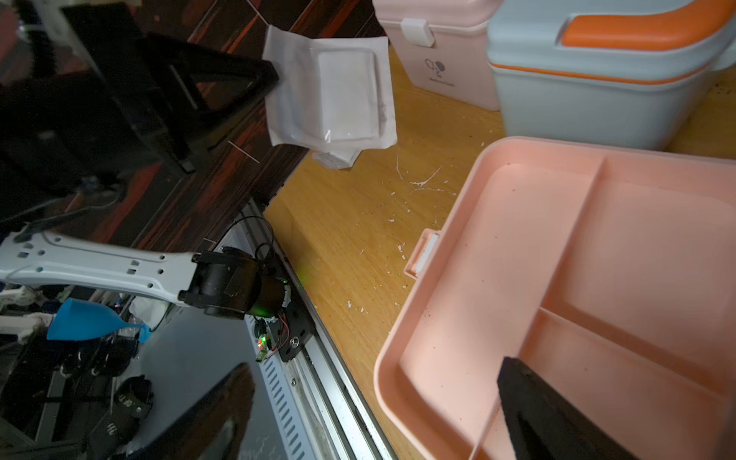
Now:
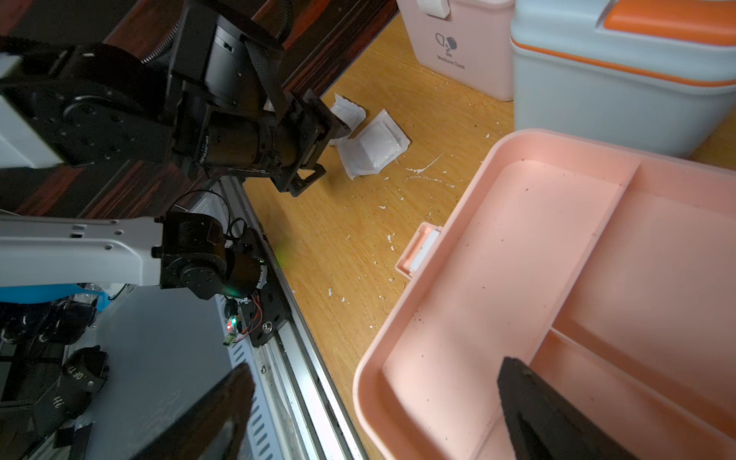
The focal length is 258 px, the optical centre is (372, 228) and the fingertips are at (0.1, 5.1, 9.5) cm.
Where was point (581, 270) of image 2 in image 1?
[564, 255]
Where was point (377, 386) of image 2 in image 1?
[395, 378]
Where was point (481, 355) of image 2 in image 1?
[485, 340]
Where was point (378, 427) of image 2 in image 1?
[400, 413]
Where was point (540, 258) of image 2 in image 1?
[529, 248]
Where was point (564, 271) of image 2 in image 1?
[552, 257]
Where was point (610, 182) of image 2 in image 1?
[585, 175]
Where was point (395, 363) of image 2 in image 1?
[410, 357]
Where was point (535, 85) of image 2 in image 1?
[515, 97]
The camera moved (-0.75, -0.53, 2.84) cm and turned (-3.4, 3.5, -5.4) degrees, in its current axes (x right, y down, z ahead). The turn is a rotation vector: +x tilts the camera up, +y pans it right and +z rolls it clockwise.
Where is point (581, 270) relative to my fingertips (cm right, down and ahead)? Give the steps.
In image 1: (564, 255)
Lens distortion: small
Corrected for the turn = (564, 255) rotated by (3.4, -3.5, 5.4) degrees = (537, 255)
Parallax in x = 537 - 581 = -44 px
Pixels from centre = 537 - 372 = 165 px
Depth = (focal length * move right - pixels from centre * move ahead) / parallax = (258 * (-0.75) - 165 * 2.84) / (-44) = (-193.5 - 468.6) / (-44) = -662.1 / (-44) = 15.0 cm
Right of the camera ≈ 12.2 cm
Down from the camera ≈ 2.3 cm
Offset = (right, down, depth) - fingertips = (12.2, 2.3, 15.0) - (0.1, 5.1, 9.5) = (12.1, -2.8, 5.5) cm
Would closing now pinch that exact spot? no
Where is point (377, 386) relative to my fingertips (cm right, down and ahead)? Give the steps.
In image 1: (395, 378)
Lens distortion: small
Corrected for the turn = (395, 378) rotated by (3.4, -3.5, 5.4) degrees = (366, 359)
Parallax in y = 359 - 386 = -27 px
Pixels from centre = 359 - 228 = 131 px
Depth = (focal length * move down - pixels from centre * move ahead) / parallax = (258 * (-0.53) - 131 * 2.84) / (-27) = (-136.74 - 372.04) / (-27) = -508.78 / (-27) = 18.8 cm
Right of the camera ≈ 0.3 cm
Down from the camera ≈ 10.8 cm
Offset = (right, down, depth) - fingertips = (0.3, 10.8, 18.8) - (0.1, 5.1, 9.5) = (0.2, 5.7, 9.3) cm
Would closing now pinch that exact spot? no
